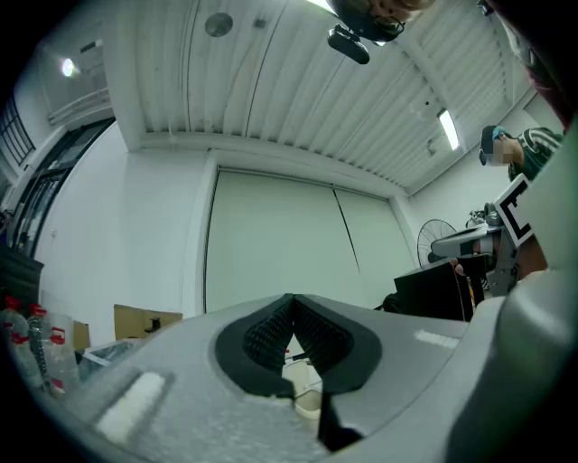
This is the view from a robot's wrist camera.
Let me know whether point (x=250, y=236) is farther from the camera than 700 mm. Yes.
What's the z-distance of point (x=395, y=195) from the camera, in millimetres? ~2705 mm.
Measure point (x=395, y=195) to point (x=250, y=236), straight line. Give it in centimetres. ~331 cm.
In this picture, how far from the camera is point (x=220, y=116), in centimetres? ~124 cm.
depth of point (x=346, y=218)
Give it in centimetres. ~196 cm.
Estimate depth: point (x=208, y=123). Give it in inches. ~49 in.
